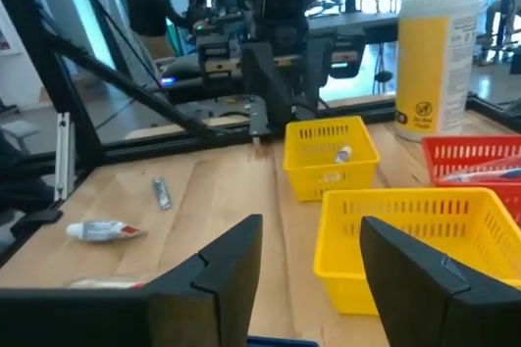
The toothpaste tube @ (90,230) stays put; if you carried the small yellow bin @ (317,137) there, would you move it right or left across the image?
left
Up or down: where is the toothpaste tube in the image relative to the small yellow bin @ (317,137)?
down
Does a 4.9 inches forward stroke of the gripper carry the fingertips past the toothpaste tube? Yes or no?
no
